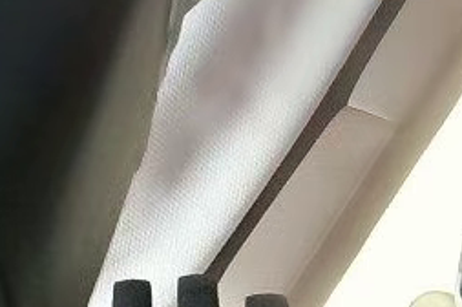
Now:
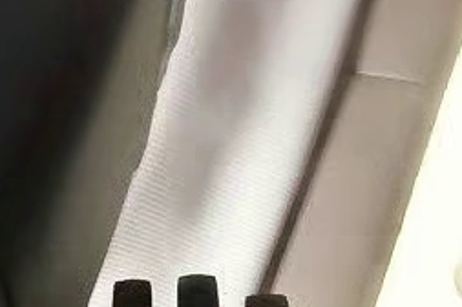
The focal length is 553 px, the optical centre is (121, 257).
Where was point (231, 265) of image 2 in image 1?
[192, 241]
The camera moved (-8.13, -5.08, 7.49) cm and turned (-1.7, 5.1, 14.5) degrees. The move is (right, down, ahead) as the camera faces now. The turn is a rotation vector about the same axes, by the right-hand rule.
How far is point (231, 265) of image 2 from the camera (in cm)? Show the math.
In image 1: (192, 241)
Lens distortion: small
Corrected for the turn = (192, 241) rotated by (1.7, -5.1, -14.5) degrees = (135, 214)
Shift in x = 135 - 231 = -96 px
Pixels from centre = 135 - 121 = 14 px
Depth = (focal length * move right - pixels from centre * move ahead) / shift = (553 * (-8.13) - 14 * 7.49) / (-96) = (-4495.89 - 104.86) / (-96) = -4600.75 / (-96) = 47.9 cm
